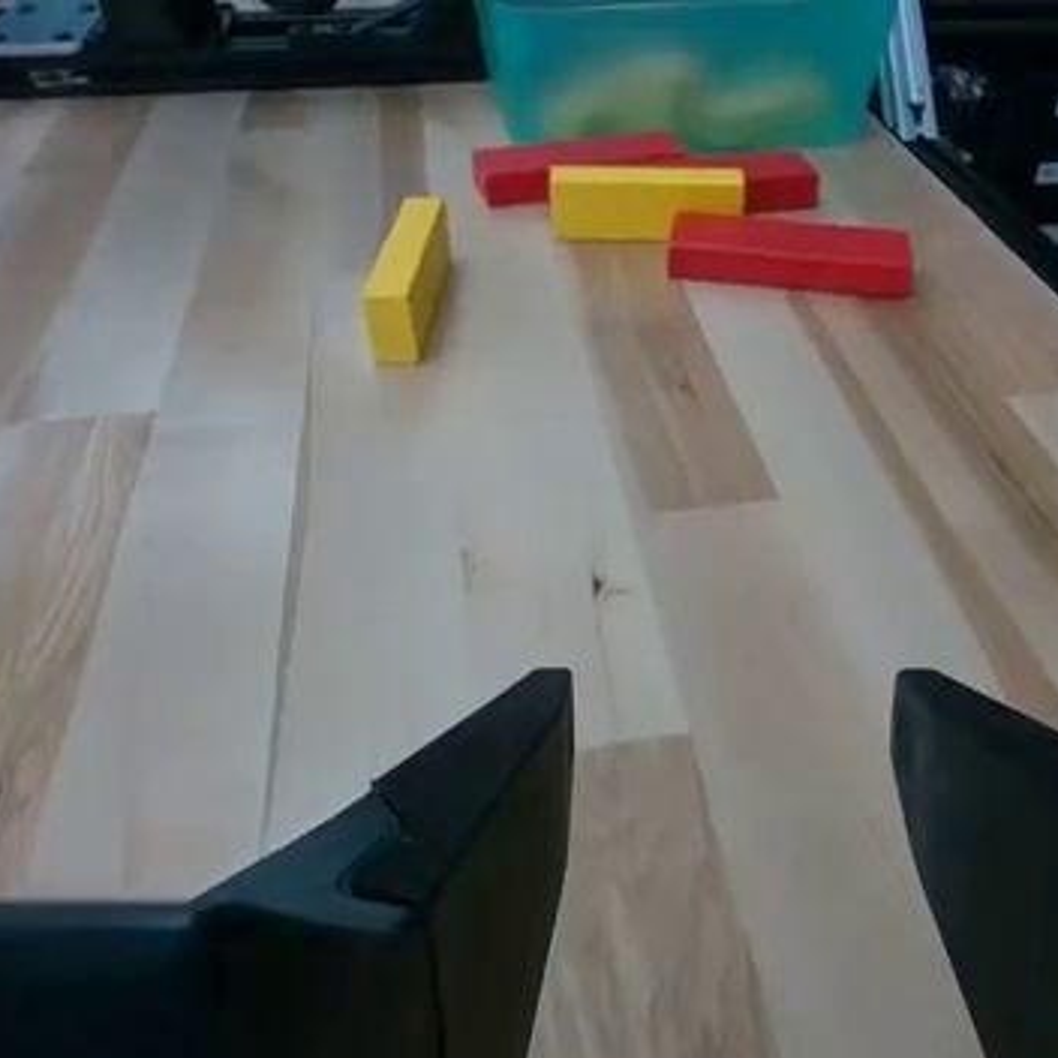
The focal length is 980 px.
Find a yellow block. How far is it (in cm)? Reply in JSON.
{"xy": [617, 199], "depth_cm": 37.8}
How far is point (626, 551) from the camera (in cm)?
25.6
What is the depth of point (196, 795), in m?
0.198
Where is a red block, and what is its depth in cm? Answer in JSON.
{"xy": [776, 253], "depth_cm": 35.6}
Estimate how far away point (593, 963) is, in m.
0.176
